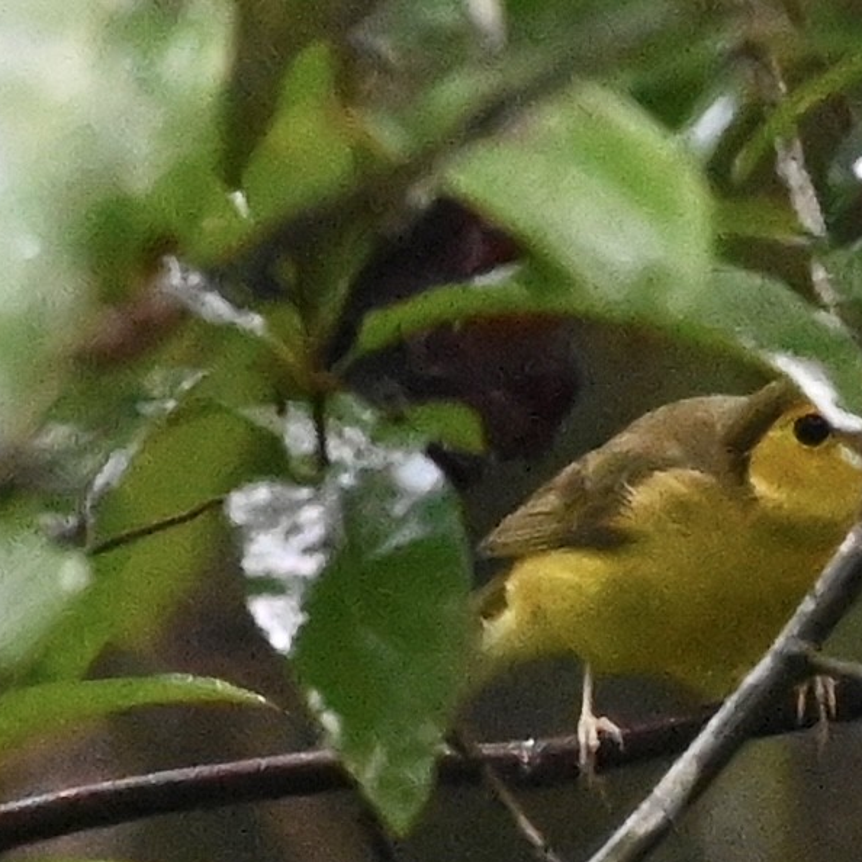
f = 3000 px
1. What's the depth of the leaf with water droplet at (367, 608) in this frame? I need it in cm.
About 53.9 cm from the camera.
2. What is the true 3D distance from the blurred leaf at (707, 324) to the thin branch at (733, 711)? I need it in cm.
Roughly 18.1 cm in a straight line.
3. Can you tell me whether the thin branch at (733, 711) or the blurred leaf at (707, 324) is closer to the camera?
Closer: the blurred leaf
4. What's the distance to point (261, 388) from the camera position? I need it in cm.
Depth: 54.6 cm.
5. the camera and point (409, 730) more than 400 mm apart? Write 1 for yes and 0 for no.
1
